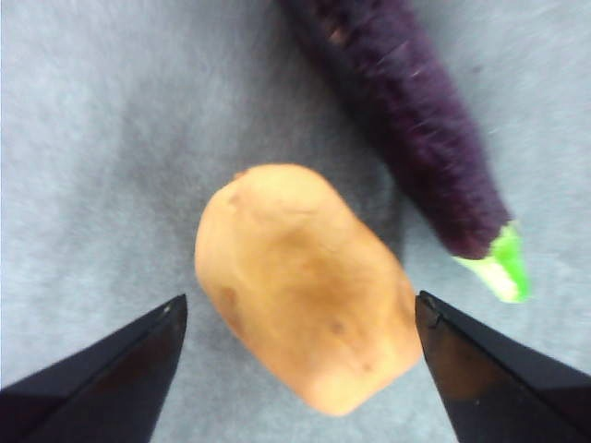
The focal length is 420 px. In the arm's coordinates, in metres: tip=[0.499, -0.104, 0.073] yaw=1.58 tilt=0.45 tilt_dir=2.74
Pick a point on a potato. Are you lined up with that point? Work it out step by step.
Potato: at (304, 286)
Where the gripper would land: (302, 307)
Error right in the image ≈ 0.000 m
Error up in the image ≈ 0.007 m
Image right, in the arm's axes = (cos(yaw), sin(yaw)) = (cos(1.58), sin(1.58)) = (-0.009, 1.000)
Image up, in the arm's axes = (-sin(yaw), cos(yaw)) = (-1.000, -0.009)
Move = error right × image right + error up × image up = 0.000 × (-0.009, 1.000) + 0.007 × (-1.000, -0.009) = (-0.007, 0.000) m
New position = tip + move = (0.499, -0.104) + (-0.007, 0.000) = (0.492, -0.104) m
Distance to move = √((-0.007)² + 0.000²) = 0.007 m
Lined up (within 0.02 m)? 0.007 < 0.02, so yes
